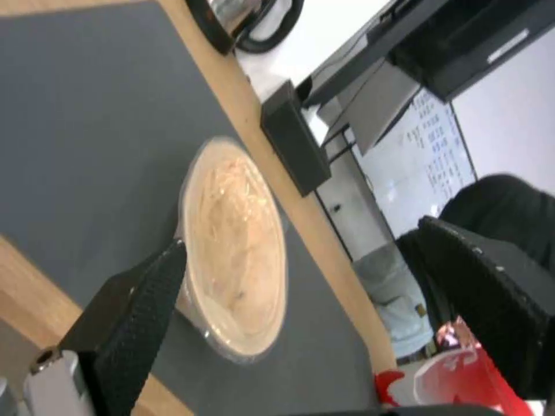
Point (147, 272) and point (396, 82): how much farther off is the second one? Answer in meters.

1.49 meters.

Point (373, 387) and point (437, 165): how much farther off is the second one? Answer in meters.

1.94 meters.

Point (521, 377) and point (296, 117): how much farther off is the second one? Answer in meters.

0.58 meters.

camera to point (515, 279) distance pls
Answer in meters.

0.07 meters.

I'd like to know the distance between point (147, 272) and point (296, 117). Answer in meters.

0.60 meters.

